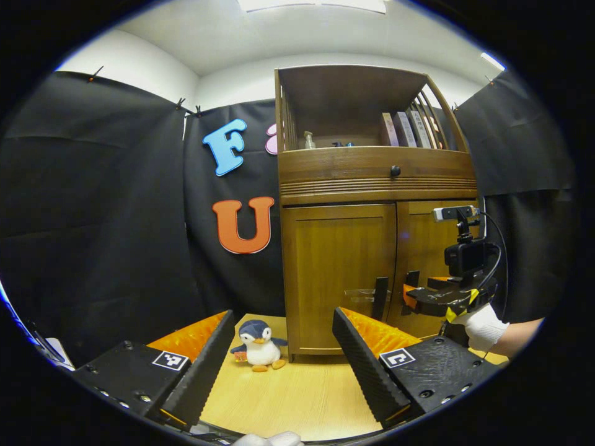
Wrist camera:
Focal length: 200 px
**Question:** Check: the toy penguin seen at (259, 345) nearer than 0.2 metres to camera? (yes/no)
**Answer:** No.

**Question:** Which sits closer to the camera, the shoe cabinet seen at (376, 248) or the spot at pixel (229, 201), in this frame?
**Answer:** The shoe cabinet seen at (376, 248).

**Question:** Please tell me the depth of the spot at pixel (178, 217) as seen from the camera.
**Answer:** 0.806 metres.

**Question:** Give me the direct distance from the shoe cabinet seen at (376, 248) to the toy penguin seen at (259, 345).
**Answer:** 0.466 metres.

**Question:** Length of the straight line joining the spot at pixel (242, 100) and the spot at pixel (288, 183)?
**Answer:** 0.901 metres.

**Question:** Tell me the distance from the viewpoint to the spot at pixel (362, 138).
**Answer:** 0.773 metres.

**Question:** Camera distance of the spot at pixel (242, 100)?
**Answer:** 0.916 metres.

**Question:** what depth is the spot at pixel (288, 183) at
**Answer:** 0.446 metres.

